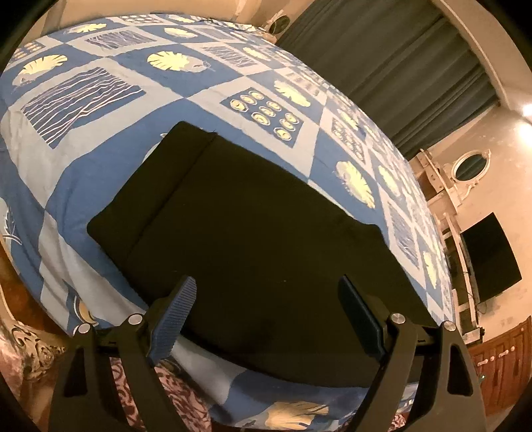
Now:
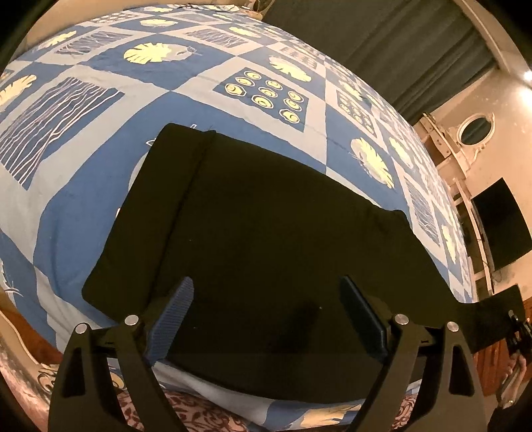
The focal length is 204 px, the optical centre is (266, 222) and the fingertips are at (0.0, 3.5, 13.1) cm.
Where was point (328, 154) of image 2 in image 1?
[312, 169]
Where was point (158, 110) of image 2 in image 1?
[173, 111]
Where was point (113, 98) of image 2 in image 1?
[136, 94]
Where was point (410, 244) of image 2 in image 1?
[382, 256]
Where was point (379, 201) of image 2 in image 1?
[355, 214]
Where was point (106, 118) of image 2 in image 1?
[129, 109]
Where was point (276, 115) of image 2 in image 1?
[271, 131]
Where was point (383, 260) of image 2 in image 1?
[351, 263]
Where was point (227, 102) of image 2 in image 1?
[230, 115]
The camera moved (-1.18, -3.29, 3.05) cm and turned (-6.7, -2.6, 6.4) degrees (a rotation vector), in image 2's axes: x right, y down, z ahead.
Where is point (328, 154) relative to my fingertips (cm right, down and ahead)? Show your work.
In image 1: (312, 169)
Lens distortion: too large to triangulate
Estimated depth ≈ 27.2 cm
Right of the camera ≈ 8.9 cm
Down from the camera ≈ -9.8 cm
Offset = (right, down, depth) - fingertips = (8.9, -9.8, 27.2) - (0.0, 3.5, 13.1) = (8.9, -13.3, 14.1) cm
Between the fingers? no
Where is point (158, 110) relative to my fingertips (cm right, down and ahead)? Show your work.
In image 1: (173, 111)
Lens distortion: too large to triangulate
Estimated depth ≈ 17.3 cm
Right of the camera ≈ -11.7 cm
Down from the camera ≈ -12.0 cm
Offset = (right, down, depth) - fingertips = (-11.7, -12.0, 17.3) - (0.0, 3.5, 13.1) = (-11.7, -15.5, 4.2) cm
Between the fingers? no
